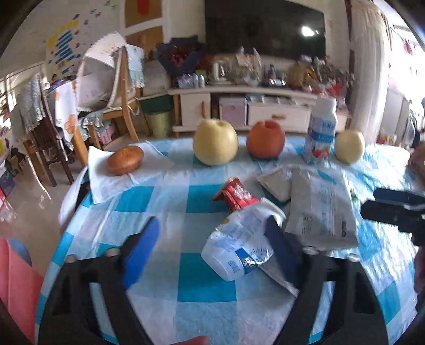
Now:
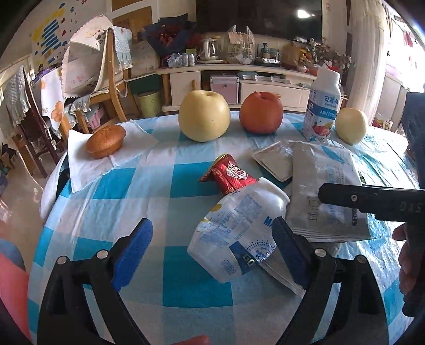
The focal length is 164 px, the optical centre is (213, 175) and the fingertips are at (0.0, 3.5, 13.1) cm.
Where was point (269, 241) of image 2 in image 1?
[267, 249]
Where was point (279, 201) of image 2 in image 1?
[277, 217]
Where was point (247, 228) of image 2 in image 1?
[250, 238]
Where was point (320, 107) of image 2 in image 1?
[318, 133]
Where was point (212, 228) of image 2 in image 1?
[222, 237]
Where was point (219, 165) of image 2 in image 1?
[228, 187]
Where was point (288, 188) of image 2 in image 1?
[287, 207]
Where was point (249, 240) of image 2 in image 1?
[251, 247]
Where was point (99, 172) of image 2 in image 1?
[119, 188]
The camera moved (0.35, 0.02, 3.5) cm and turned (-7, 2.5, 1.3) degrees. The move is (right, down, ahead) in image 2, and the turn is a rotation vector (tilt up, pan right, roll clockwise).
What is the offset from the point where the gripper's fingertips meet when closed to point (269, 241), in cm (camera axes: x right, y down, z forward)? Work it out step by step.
Same point in image 1: (267, 249)
Lens distortion: too large to triangulate
Estimated depth ≈ 11.2 cm
Right of the camera ≈ 4.2 cm
Down from the camera ≈ 5.0 cm
Offset = (right, down, depth) - fingertips = (4.2, 5.0, 11.2) - (0.0, 3.5, 13.1) = (4.2, 1.5, -1.9) cm
Would the fingertips close on that exact spot? maybe
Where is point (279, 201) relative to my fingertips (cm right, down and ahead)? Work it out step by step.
Same point in image 1: (277, 217)
Lens distortion: too large to triangulate
Estimated depth ≈ 12.8 cm
Right of the camera ≈ 5.5 cm
Down from the camera ≈ 2.2 cm
Offset = (right, down, depth) - fingertips = (5.5, 2.2, 12.8) - (0.0, 3.5, 13.1) = (5.5, -1.3, -0.3) cm
Would the fingertips close on that exact spot? no
